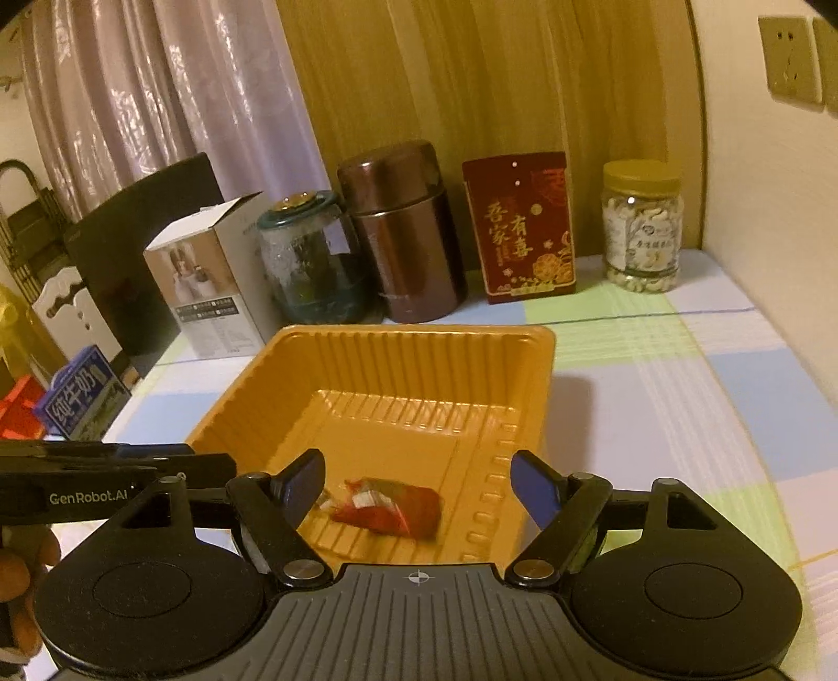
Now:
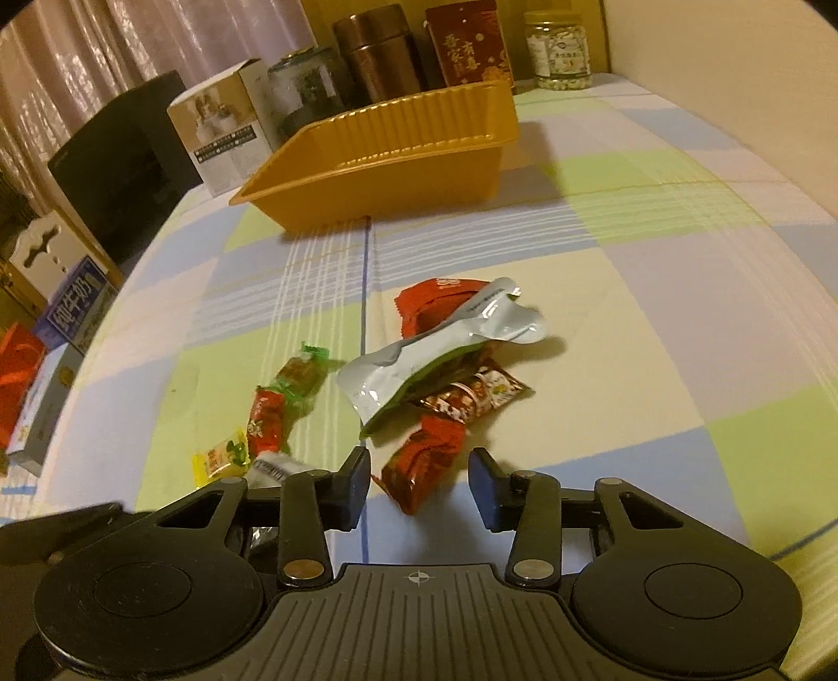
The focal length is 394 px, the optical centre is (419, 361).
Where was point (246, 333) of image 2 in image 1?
hidden
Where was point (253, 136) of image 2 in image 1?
[235, 311]
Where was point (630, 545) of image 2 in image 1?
on the gripper
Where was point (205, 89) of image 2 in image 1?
[178, 242]
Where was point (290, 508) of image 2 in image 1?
on the gripper
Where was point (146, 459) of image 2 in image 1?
out of view
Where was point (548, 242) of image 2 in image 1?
out of view
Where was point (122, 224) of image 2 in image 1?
[132, 322]
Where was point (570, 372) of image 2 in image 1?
out of view
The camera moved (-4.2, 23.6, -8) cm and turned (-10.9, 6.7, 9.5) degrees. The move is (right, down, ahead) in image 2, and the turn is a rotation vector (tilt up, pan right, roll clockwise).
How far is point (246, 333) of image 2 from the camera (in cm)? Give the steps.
Same point in image 1: hidden, so can't triangulate
Depth by eye ≈ 29.5 cm
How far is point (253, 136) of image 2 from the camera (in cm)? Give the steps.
Same point in image 1: (235, 311)
Lens distortion: too large to triangulate
Depth by eye ≈ 48.0 cm
